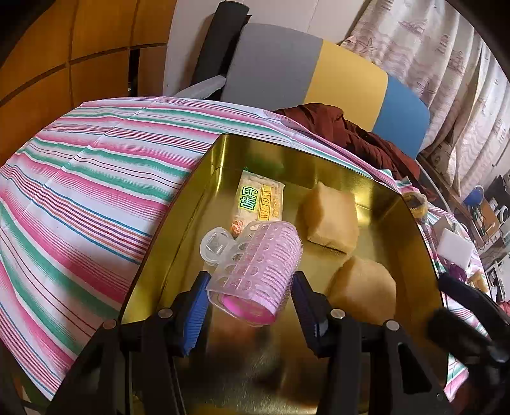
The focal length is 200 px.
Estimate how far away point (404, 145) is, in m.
0.771
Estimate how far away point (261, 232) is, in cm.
12.6
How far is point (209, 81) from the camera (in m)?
0.629
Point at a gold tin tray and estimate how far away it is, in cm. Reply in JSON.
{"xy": [223, 153], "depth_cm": 22.8}
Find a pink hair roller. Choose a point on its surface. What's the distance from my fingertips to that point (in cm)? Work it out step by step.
Where the fingertips would meet: at (250, 274), depth ≈ 13.1 cm
Pink hair roller: at (261, 265), depth ≈ 10.7 cm
Forward = object depth − fingertip depth = 10.7 − 13.1 = -2.4 cm
Right of the fingertips ≈ 0.6 cm
Down from the fingertips ≈ -1.1 cm
Distance = √(forward² + right² + down²) = √((-2.4)² + 0.6² + (-1.1)²) = 2.7 cm
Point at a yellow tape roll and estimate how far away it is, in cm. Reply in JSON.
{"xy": [416, 200], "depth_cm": 26.7}
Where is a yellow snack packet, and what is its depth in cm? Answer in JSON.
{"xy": [258, 200], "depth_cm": 19.2}
